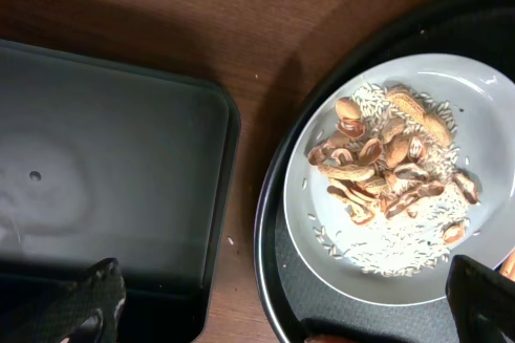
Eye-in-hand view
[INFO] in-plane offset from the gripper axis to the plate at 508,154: right by 16.2 centimeters and down by 3.7 centimeters
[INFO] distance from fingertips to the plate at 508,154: 22.7 centimeters
